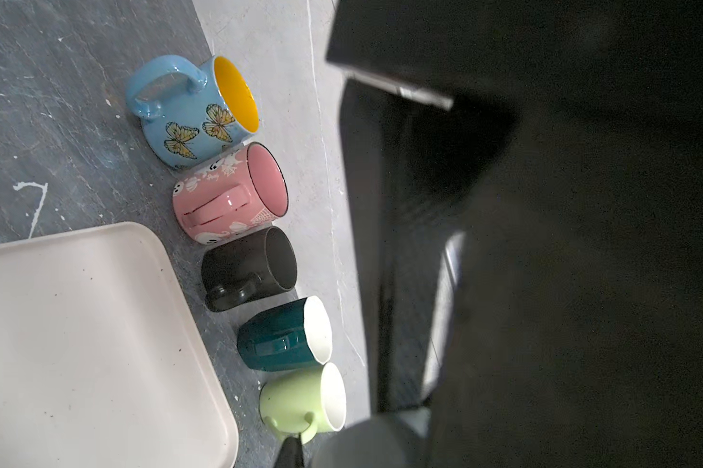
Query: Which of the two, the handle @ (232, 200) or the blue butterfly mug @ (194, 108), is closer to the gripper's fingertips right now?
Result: The handle.
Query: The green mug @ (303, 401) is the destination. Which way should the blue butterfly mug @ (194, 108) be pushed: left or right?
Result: Right.
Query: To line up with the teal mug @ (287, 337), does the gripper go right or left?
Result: Left.
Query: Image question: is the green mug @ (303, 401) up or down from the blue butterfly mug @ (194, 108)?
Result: Down.
